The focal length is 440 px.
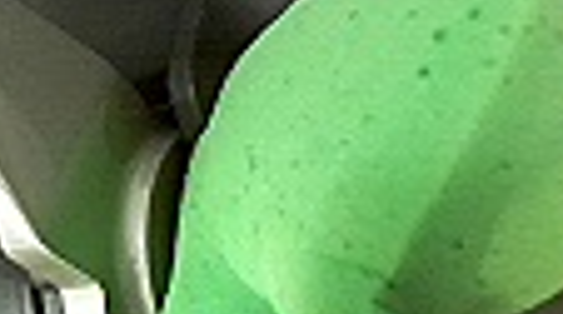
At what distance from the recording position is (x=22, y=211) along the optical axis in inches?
4.45

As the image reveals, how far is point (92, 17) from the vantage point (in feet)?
0.84

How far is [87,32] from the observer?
0.26 m

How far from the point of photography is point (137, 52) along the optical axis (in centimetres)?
24.7

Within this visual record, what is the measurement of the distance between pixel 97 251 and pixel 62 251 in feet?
0.04

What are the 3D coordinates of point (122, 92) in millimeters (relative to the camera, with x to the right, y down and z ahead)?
(-58, -23, 152)

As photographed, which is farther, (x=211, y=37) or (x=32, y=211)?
(x=211, y=37)

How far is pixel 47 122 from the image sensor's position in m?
0.12

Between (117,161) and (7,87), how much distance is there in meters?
0.04

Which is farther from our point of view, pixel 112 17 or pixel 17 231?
pixel 112 17

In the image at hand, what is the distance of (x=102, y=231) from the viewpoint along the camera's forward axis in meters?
0.13

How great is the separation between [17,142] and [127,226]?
0.04 m

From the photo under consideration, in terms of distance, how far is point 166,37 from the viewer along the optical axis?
0.779 ft

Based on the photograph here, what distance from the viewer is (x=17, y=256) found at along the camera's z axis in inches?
4.67

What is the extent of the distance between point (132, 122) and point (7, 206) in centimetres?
5.3

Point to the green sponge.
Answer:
(416, 147)

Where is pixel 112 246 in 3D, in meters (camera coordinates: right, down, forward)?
(-0.054, 0.029, 0.137)
